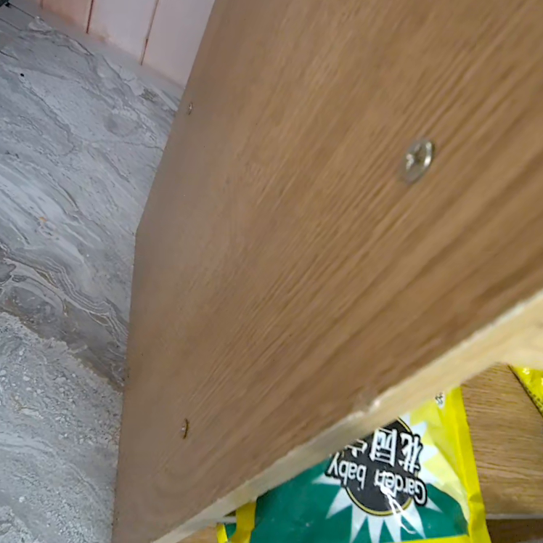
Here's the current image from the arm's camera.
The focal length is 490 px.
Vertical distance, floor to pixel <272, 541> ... 178 millimetres
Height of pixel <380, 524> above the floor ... 202 millimetres
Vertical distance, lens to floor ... 361 millimetres
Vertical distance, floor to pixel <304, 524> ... 191 millimetres
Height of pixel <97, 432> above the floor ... 0 millimetres
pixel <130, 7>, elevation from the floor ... 38 millimetres
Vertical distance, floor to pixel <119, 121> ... 0 millimetres
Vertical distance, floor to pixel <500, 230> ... 322 millimetres
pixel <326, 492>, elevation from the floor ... 196 millimetres
